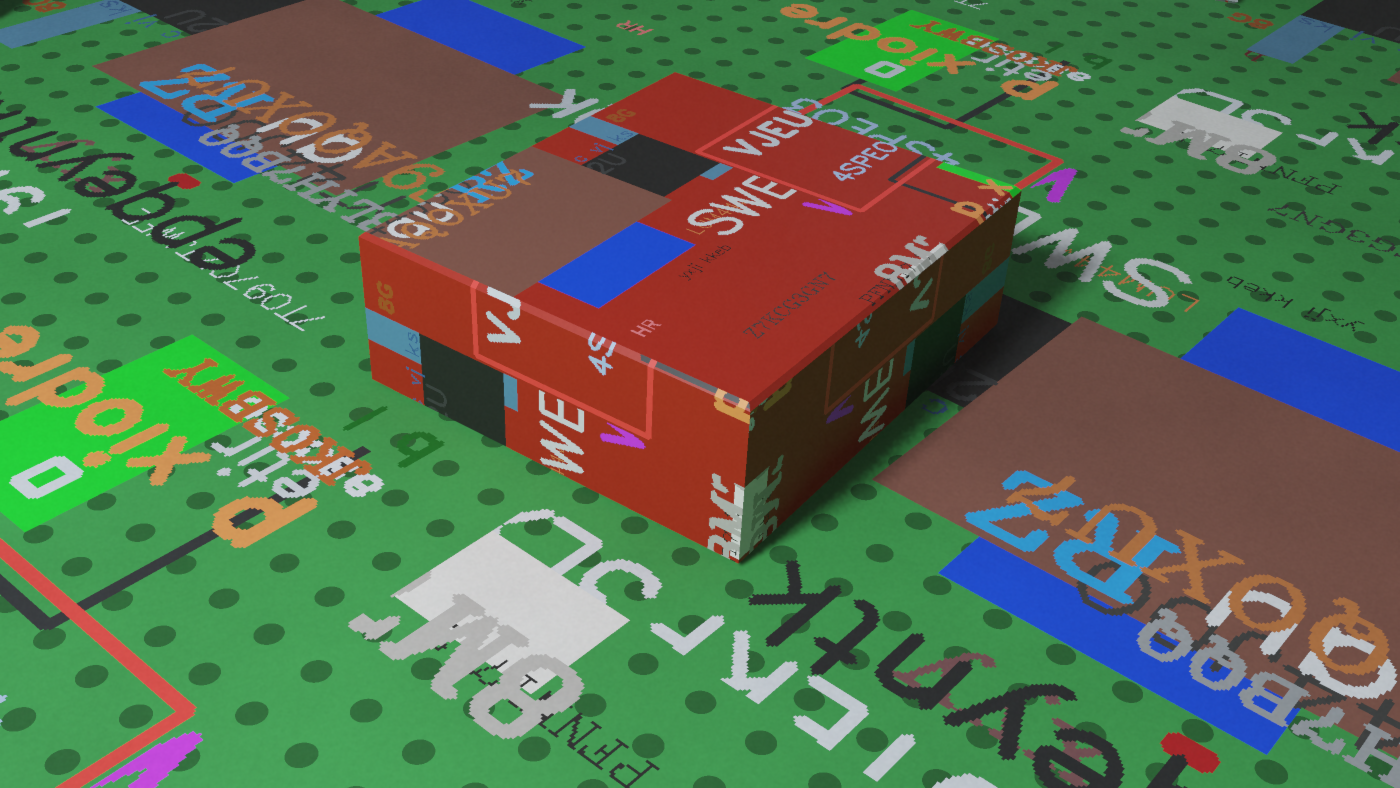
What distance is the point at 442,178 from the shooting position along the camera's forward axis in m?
0.312

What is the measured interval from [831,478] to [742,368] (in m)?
0.035

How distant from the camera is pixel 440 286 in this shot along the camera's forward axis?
230 mm

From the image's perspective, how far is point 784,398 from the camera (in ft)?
0.689

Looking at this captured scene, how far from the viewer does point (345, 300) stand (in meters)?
0.272

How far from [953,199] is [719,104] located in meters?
0.051

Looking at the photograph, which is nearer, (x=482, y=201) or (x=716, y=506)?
(x=716, y=506)

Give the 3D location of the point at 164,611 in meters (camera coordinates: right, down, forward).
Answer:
(-0.072, 0.029, 0.206)

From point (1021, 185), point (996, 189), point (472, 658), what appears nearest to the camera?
point (472, 658)

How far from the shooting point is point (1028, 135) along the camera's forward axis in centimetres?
34.0

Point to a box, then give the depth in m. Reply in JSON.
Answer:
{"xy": [689, 301], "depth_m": 0.223}

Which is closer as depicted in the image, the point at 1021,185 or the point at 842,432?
the point at 842,432

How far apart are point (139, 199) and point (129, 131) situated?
0.031 meters

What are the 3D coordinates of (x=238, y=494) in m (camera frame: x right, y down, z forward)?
(-0.068, 0.015, 0.227)

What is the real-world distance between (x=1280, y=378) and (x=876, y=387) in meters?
0.078

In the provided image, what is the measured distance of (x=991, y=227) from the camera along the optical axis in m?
0.253

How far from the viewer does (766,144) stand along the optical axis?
267 mm

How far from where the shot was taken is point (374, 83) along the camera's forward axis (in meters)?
0.348
